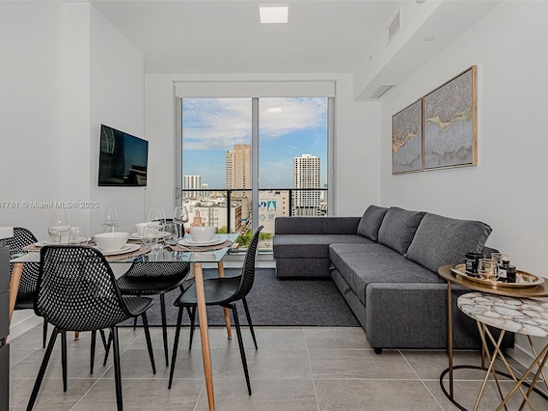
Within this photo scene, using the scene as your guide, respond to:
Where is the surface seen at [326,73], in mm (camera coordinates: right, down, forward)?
(811, -2018, 5099)

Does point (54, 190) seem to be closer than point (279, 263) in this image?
Yes

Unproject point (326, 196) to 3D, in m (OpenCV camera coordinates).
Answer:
(0.85, -0.15, 5.37)

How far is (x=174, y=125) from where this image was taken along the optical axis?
5264mm

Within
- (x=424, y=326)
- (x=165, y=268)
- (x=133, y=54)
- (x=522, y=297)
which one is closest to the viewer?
(x=522, y=297)

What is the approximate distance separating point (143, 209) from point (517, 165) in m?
4.13

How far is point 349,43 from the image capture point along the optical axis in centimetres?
403

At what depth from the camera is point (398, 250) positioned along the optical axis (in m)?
3.29

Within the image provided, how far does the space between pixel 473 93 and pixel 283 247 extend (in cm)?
254

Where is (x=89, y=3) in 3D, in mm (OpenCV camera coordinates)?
(-1734, -1901, 3196)

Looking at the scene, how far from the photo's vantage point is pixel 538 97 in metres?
1.98

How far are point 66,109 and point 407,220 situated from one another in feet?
11.4

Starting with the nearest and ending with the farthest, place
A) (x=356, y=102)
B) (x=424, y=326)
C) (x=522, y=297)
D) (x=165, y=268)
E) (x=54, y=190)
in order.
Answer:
(x=522, y=297) → (x=424, y=326) → (x=165, y=268) → (x=54, y=190) → (x=356, y=102)

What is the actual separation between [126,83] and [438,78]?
3434 mm

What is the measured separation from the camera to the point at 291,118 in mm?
5345

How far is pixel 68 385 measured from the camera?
1.98 meters

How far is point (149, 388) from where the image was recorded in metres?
1.94

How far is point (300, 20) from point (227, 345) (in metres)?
3.18

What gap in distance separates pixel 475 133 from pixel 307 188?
3011mm

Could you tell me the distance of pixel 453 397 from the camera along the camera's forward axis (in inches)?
70.7

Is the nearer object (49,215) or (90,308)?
(90,308)

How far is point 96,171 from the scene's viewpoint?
3.34 metres
